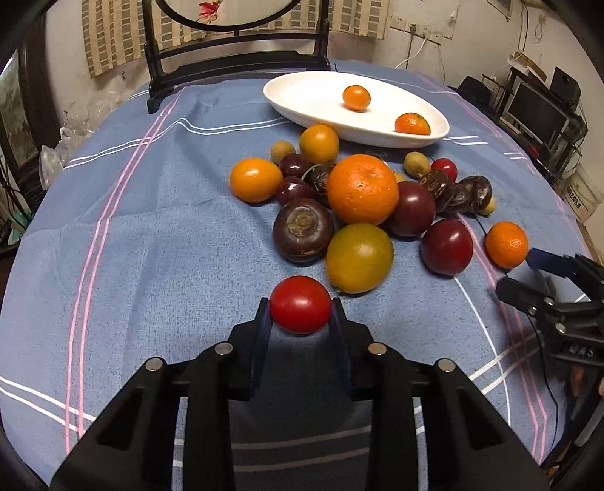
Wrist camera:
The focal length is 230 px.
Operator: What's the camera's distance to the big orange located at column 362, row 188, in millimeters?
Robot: Roughly 121 millimeters.
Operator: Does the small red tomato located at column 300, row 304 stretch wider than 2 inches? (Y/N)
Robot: N.
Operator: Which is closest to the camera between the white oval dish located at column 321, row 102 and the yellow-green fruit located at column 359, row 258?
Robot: The yellow-green fruit.
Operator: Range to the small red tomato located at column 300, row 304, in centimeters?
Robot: Roughly 10.5 centimeters.
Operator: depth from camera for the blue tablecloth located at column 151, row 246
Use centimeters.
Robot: Roughly 14.6 centimeters.
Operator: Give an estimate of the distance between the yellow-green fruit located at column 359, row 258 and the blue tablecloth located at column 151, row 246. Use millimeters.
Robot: Roughly 142 millimeters.
